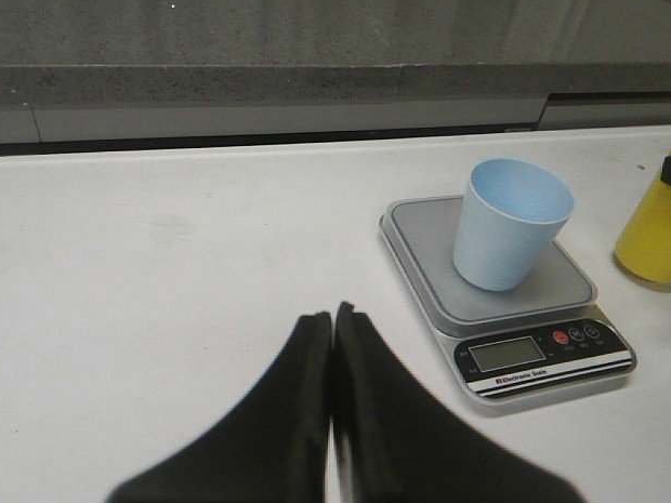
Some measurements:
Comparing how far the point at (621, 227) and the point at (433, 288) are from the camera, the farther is the point at (621, 227).
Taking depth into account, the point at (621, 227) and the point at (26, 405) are 55.7 centimetres apart.
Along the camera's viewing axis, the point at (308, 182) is 55.7 centimetres out.
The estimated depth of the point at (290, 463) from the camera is 6.3 centimetres.
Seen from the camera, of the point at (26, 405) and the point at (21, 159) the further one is the point at (21, 159).
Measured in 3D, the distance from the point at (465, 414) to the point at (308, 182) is 28.4 centimetres.
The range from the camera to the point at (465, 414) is 37.9 centimetres.
